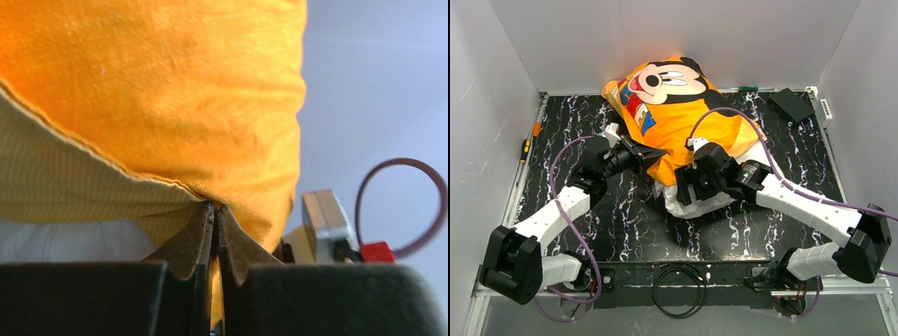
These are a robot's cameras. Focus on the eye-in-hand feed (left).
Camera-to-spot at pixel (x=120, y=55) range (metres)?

From the lens, the spot at pixel (x=120, y=55) is about 0.114 meters away.

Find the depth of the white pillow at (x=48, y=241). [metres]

The white pillow at (x=48, y=241) lies at roughly 0.136 meters from the camera.

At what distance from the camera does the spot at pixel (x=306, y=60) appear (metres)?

Measured from the camera, the spot at pixel (x=306, y=60) is 0.706 meters away.

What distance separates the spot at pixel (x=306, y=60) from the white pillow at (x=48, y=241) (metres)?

The actual distance between the spot at pixel (x=306, y=60) and the white pillow at (x=48, y=241) is close to 0.694 meters.

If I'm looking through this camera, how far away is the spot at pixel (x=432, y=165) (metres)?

The distance from the camera to the spot at pixel (x=432, y=165) is 0.693 meters.

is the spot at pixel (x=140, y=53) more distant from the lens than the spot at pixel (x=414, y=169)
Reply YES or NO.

NO

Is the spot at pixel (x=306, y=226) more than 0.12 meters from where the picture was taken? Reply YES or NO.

YES

